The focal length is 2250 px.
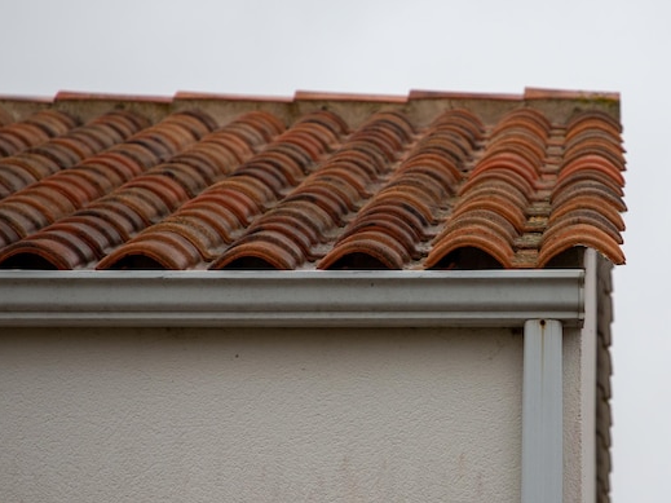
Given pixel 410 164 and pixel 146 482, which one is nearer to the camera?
pixel 146 482

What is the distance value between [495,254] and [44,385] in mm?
1712

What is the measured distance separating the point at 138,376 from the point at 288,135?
3.84m

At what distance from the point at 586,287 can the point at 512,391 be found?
43 centimetres

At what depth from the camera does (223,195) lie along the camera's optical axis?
9.60m

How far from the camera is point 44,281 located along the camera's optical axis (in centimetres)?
801

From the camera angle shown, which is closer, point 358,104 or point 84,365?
point 84,365

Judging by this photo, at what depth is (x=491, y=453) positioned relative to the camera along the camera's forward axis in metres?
7.48

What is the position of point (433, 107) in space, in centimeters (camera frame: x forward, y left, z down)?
(1266, -55, -81)

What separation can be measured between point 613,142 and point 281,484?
3.38m

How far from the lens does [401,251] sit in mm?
8129

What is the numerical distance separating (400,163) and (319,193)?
143cm

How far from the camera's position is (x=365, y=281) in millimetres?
7659

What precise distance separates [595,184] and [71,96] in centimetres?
519

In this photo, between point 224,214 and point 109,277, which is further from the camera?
point 224,214

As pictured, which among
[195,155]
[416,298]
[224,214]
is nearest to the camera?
[416,298]

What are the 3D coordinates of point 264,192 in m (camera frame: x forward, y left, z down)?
(9.96, 0.31, -0.26)

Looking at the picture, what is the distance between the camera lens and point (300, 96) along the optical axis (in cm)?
1284

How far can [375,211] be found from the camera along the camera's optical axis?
8.79 metres

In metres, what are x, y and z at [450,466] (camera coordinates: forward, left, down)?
(7.49, -0.38, 0.71)

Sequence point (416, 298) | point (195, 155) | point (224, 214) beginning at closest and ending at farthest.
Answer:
point (416, 298)
point (224, 214)
point (195, 155)

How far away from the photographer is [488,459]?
747cm

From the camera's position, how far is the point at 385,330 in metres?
7.86
